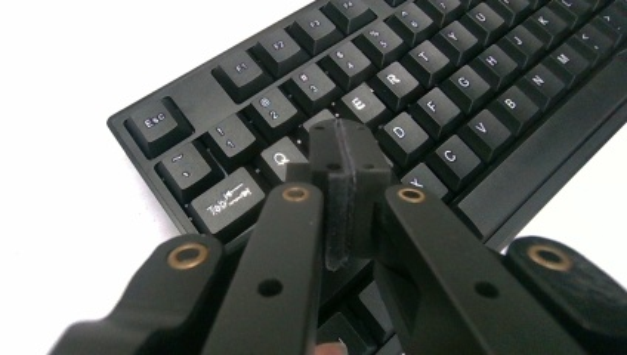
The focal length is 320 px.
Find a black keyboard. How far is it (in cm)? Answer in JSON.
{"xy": [482, 85], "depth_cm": 13.0}
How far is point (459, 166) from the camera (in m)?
0.118
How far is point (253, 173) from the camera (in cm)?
11.3
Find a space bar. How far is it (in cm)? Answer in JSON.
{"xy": [494, 198], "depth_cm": 11.6}
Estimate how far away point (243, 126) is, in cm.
11.7
